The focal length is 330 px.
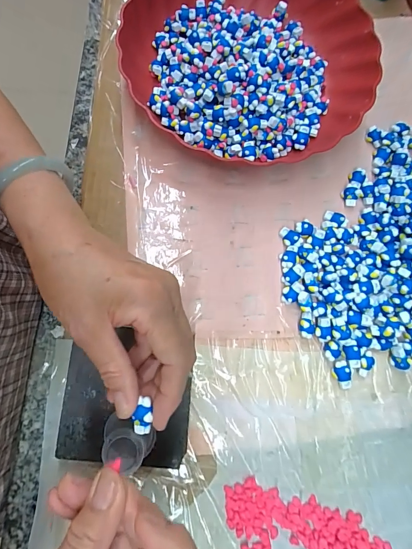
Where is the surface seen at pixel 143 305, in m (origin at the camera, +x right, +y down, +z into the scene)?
(-0.035, 0.016, 0.180)

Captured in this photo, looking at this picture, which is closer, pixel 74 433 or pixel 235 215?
pixel 74 433

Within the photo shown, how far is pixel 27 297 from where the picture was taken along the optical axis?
9.99 inches

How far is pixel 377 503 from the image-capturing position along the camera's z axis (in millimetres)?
297

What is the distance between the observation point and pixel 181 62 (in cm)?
30.3

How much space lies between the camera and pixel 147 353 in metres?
0.232

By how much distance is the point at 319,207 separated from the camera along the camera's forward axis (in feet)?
1.066

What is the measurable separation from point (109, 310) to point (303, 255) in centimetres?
19.1

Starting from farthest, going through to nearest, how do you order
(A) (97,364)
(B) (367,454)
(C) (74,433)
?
(B) (367,454) → (C) (74,433) → (A) (97,364)

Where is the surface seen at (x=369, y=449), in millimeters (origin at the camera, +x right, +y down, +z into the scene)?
(134, 141, 301)

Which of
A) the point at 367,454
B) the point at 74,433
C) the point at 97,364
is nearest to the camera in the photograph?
the point at 97,364

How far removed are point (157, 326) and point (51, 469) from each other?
182mm

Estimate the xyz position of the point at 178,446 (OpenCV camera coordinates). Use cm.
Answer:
(-2.2, 12.8, 26.6)

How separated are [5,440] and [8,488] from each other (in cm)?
4.5

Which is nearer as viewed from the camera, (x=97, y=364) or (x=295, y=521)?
(x=97, y=364)

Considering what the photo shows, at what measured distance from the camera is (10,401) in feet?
0.829

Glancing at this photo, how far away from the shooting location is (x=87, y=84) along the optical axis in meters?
0.325

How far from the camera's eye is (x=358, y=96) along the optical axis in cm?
31.6

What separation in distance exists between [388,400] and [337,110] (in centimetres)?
27.8

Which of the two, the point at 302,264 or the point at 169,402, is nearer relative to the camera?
the point at 169,402

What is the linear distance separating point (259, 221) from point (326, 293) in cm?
8.8

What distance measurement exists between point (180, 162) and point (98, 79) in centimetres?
13.3

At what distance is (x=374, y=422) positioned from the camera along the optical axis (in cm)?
30.3
